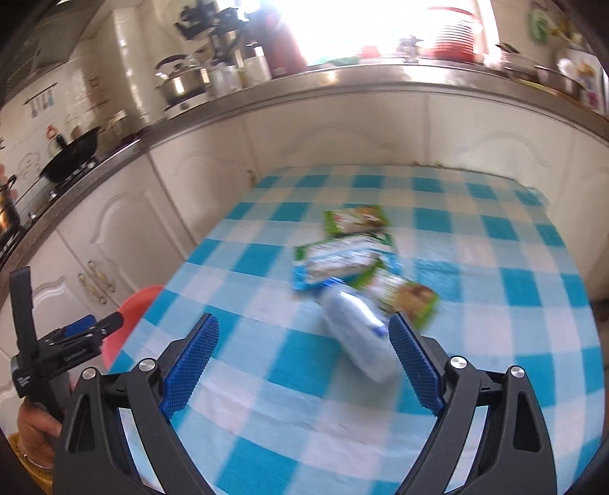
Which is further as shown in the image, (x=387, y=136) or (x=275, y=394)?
(x=387, y=136)

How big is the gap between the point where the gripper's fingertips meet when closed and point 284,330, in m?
0.099

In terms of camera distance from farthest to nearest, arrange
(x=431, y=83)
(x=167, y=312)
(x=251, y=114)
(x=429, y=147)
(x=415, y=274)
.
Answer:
1. (x=251, y=114)
2. (x=429, y=147)
3. (x=431, y=83)
4. (x=167, y=312)
5. (x=415, y=274)

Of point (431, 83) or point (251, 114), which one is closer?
point (431, 83)

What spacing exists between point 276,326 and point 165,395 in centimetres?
16.9

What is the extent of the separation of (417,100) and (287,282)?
0.407 metres

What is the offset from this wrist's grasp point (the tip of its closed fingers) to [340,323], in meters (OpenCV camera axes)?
(0.025, 0.018, 0.045)

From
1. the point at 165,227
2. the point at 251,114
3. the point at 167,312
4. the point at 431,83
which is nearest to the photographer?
the point at 167,312

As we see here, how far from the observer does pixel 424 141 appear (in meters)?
0.396

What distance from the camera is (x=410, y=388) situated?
149mm

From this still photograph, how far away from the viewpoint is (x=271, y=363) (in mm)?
193

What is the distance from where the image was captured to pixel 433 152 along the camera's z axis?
0.404m

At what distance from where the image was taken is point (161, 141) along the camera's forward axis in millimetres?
577

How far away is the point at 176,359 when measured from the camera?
0.071m

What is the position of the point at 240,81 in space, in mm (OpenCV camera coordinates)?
(-187, -488, 521)

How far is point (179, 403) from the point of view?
62 millimetres

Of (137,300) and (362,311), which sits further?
(137,300)

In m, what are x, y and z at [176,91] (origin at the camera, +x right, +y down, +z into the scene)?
(-0.502, -0.625, 0.644)

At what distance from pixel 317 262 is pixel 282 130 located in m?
0.366

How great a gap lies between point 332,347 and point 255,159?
50.1 cm

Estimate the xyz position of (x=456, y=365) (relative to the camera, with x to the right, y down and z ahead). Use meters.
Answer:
(0.053, 0.040, 0.063)

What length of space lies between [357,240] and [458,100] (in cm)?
36.2

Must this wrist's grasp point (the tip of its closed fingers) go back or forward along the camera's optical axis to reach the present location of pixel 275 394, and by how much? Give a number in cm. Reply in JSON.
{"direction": "forward", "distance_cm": 4.0}

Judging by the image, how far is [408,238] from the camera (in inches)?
10.98

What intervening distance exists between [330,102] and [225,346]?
1.504ft

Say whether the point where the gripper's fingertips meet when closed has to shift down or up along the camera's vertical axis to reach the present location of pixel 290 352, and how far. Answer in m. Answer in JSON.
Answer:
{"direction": "down", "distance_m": 0.054}

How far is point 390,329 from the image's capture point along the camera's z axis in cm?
11.0
